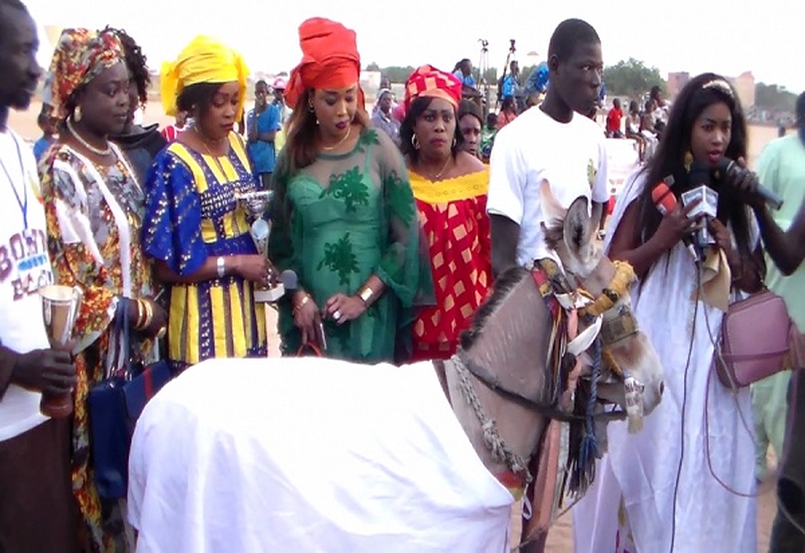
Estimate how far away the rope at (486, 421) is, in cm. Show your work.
Edge pixels: (450, 358), (529, 483)
Real size ≈ 41.6 cm
Apparent size = √((529 − 450)² + (483 − 358)²) = 148 px
Focal length ≈ 880 px
Depth = focal length × real size / apparent size = 880 × 41.6 / 148 = 247.4 cm
